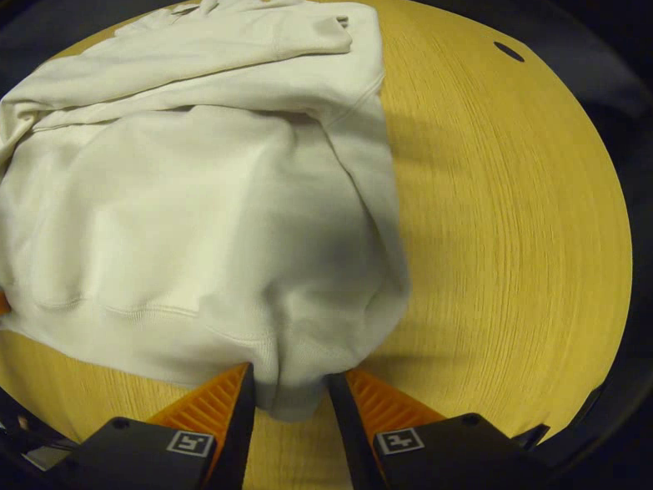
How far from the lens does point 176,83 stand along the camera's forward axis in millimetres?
138

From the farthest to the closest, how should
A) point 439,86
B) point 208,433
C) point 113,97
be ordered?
point 439,86, point 113,97, point 208,433

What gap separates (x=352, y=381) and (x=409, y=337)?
0.163 ft

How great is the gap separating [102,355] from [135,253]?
0.089 meters

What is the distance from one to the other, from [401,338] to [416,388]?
43mm

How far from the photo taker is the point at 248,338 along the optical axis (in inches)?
4.61

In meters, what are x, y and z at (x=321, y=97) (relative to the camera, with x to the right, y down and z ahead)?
(0.000, -0.101, 0.140)

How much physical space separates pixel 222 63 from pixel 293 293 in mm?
189

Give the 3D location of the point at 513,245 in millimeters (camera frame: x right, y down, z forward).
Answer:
(138, 0, 161)

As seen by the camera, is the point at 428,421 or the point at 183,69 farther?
the point at 183,69

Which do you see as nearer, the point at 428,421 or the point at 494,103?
the point at 428,421

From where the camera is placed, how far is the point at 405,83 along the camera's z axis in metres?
0.178

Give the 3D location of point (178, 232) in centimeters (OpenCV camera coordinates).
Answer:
(-8.1, -0.8, 13.1)

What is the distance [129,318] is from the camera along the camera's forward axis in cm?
12.1

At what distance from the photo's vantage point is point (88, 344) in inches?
4.53

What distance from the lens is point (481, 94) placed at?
187 millimetres

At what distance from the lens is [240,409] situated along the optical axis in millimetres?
86

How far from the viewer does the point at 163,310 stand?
12.5 centimetres

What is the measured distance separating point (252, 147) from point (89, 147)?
0.116 meters

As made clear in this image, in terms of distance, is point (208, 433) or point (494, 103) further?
point (494, 103)

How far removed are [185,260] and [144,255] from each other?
1.07 inches

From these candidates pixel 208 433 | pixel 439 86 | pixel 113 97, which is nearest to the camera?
pixel 208 433

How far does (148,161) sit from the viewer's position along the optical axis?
0.126 meters
